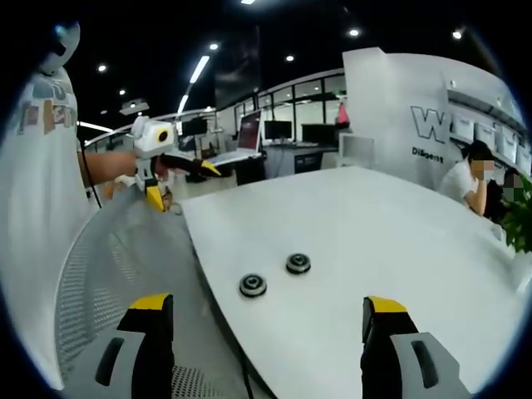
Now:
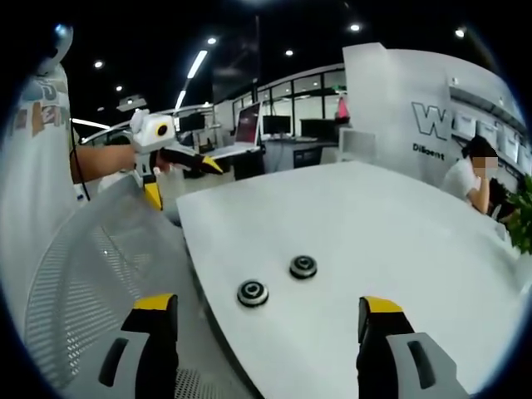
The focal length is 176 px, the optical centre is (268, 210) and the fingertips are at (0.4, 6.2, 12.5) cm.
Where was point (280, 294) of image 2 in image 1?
[277, 288]
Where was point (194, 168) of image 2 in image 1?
[193, 172]
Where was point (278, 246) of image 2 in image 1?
[276, 245]
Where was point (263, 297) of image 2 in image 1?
[262, 289]
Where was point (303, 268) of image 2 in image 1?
[298, 264]
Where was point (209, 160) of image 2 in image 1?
[209, 164]
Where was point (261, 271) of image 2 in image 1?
[260, 267]
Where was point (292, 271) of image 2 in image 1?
[288, 267]
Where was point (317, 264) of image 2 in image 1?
[311, 261]
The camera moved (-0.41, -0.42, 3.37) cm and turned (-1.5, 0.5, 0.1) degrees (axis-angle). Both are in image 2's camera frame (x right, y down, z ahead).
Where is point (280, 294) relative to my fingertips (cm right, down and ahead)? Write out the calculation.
Same point in image 1: (277, 288)
Lens distortion: too large to triangulate
Depth ≈ 23.3 cm
Right of the camera ≈ 1.8 cm
Down from the camera ≈ 12.0 cm
Offset = (right, down, depth) - fingertips = (1.8, 12.0, 23.3) - (0.4, 6.2, 12.5) = (1.4, 5.8, 10.8) cm
Would the fingertips close on that exact spot? no
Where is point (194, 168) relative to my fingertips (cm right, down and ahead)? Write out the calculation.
Same point in image 1: (193, 172)
Lens distortion: small
Corrected for the turn = (193, 172) rotated by (1.5, -0.5, -0.1) degrees = (191, 167)
Disparity in x = 191 - 194 = -3 px, too small to triangulate
Depth ≈ 30.2 cm
Right of the camera ≈ -13.8 cm
Down from the camera ≈ -8.0 cm
Offset = (right, down, depth) - fingertips = (-13.8, -8.0, 30.2) - (0.4, 6.2, 12.5) = (-14.2, -14.2, 17.7) cm
Would the fingertips close on that exact spot? no
